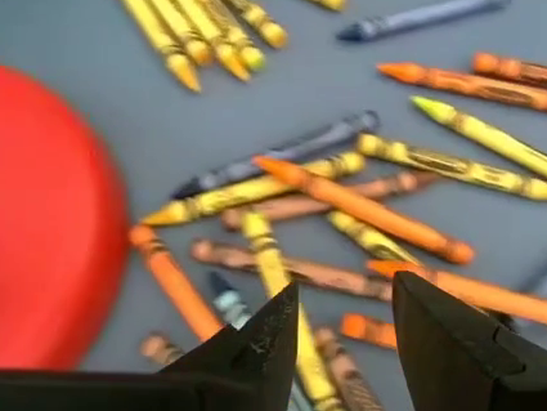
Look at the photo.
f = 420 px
Prompt: depth from camera for the surface at (9, 105)
Tell me briefly.
Response: The surface at (9, 105) sits about 15.8 cm away.

Prompt: Quick one: how much further out is the surface at (249, 68) than the surface at (197, 303)? Tell me briefly.
Response: 4.1 cm more distance.

Prompt: I need to know if the surface at (447, 394) is closer than 10 cm to the camera.
Response: yes

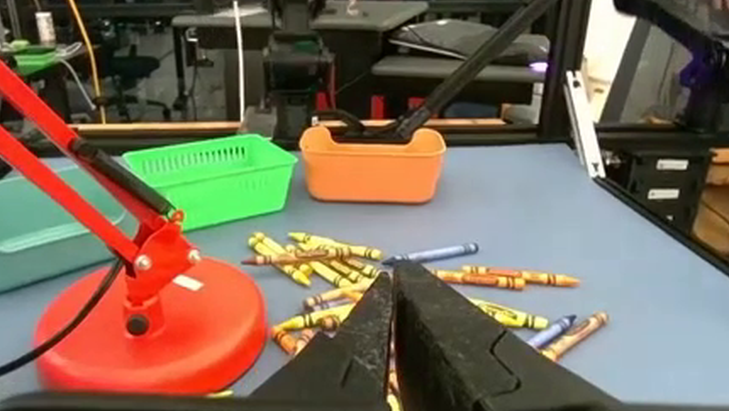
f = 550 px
Prompt: depth from camera for the surface at (468, 406)
Tell me briefly.
Response: The surface at (468, 406) sits about 6.3 cm away.

Prompt: Quick one: how much further out is the surface at (582, 359) than the surface at (417, 391)? Tell me briefly.
Response: 28.4 cm more distance.

Prompt: I need to know if the surface at (351, 141) is closer than 48 cm to the camera.
Response: no

